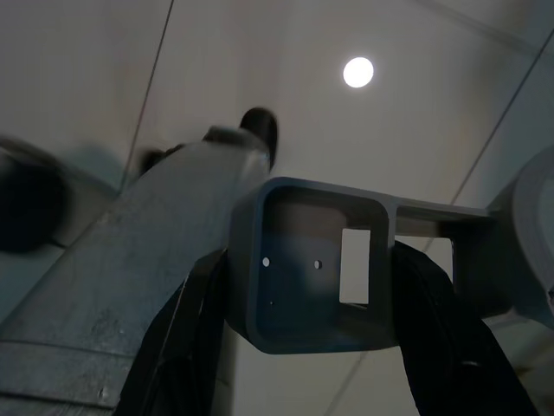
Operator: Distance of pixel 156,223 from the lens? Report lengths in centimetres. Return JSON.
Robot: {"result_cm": 14.4}
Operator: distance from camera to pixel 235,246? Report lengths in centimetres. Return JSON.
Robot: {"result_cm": 9.9}
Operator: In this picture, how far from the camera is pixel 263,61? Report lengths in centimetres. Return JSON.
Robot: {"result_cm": 60.1}
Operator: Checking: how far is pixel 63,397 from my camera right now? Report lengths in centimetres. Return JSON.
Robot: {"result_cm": 9.0}
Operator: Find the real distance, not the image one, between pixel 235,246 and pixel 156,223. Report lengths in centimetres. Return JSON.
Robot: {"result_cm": 5.9}
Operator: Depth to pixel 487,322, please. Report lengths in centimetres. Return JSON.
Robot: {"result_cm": 10.9}
